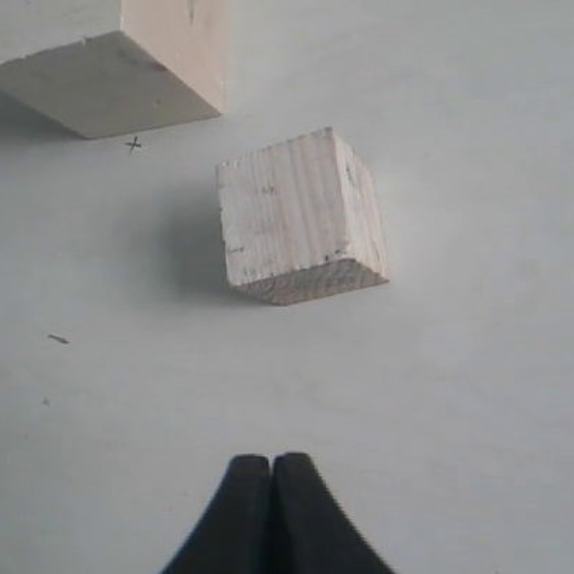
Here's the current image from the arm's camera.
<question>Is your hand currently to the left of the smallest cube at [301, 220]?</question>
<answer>yes</answer>
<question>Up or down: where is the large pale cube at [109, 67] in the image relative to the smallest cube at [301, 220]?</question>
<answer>up</answer>
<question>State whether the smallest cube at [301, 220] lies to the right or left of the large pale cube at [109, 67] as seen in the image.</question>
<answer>right</answer>
